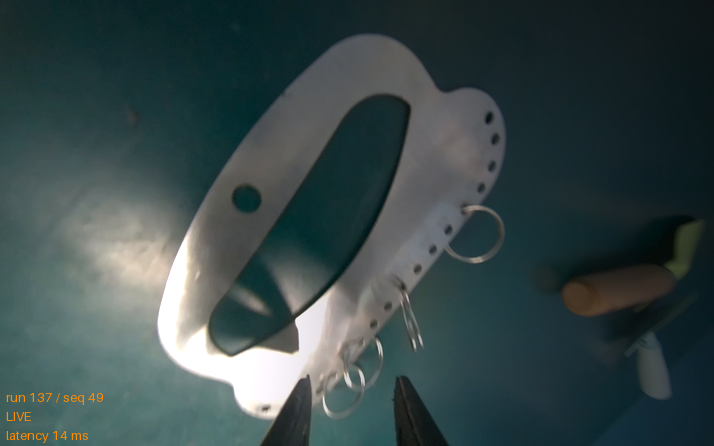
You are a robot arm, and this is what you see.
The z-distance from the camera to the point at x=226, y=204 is 0.072 m.
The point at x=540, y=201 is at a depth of 0.120 m.
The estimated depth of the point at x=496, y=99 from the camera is 0.089 m.
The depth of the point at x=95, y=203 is 0.061 m.
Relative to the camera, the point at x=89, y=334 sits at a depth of 0.072 m.
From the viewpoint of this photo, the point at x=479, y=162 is 0.097 m away.
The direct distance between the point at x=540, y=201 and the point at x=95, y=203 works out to 0.165 m.
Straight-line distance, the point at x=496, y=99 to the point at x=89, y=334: 0.148 m.
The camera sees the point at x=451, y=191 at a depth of 0.098 m.
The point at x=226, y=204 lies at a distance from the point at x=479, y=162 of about 0.091 m.
